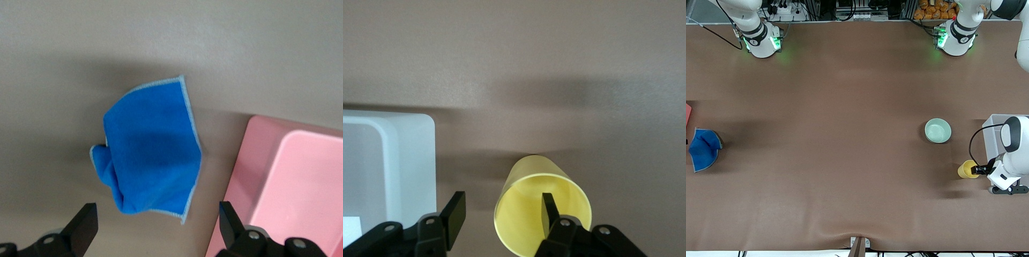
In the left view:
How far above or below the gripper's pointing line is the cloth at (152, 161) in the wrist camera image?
9 millimetres up
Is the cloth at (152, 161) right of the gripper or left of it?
Left
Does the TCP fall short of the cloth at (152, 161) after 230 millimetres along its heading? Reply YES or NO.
NO
